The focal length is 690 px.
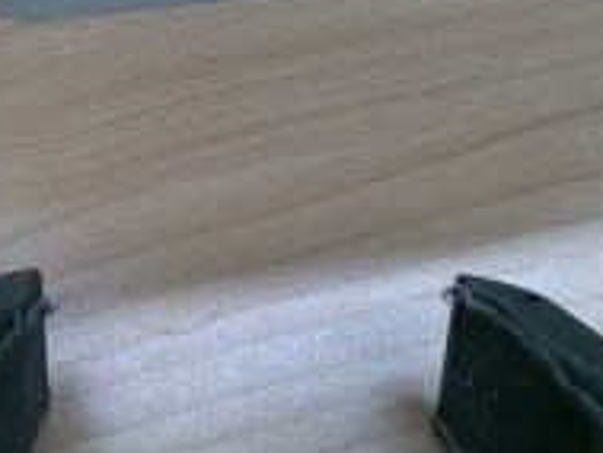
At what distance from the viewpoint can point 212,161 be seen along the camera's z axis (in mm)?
131

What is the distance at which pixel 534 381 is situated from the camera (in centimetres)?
7.8

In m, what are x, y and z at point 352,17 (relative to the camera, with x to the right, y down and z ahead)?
(0.010, -0.045, 0.160)

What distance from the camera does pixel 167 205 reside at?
12.4cm

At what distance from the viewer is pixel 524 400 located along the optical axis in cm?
7.9

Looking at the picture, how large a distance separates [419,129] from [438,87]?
1.3cm

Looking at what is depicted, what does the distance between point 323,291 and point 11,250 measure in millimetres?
54

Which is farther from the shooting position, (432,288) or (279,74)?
(279,74)

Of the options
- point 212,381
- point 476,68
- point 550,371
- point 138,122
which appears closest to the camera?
point 550,371

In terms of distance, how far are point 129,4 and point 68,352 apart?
0.08 m

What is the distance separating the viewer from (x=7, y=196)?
0.12 meters

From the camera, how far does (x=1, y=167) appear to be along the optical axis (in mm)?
123

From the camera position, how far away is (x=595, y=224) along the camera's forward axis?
0.14 meters

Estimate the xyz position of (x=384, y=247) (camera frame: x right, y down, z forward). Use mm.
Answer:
(14, 4, 126)

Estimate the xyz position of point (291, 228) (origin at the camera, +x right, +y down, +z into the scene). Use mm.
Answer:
(-2, 0, 125)

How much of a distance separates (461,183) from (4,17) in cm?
10.1

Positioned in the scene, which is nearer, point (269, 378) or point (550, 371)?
point (550, 371)

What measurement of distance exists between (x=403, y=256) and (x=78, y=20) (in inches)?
3.37

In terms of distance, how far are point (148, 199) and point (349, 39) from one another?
5.9 centimetres

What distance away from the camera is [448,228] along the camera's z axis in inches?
5.14

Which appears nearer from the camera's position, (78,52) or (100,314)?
(100,314)

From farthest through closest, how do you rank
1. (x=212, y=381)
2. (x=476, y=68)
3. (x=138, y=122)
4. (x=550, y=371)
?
1. (x=476, y=68)
2. (x=138, y=122)
3. (x=212, y=381)
4. (x=550, y=371)

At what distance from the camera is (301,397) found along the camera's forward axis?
10.8 cm
